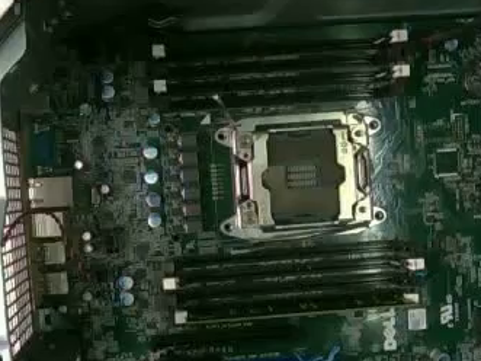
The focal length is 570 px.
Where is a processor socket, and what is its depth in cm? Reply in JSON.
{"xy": [300, 165], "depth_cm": 35.0}
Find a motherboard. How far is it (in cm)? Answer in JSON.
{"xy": [294, 207], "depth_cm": 35.1}
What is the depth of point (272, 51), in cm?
34.8
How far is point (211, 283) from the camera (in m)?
0.351
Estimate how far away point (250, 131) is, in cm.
34.9
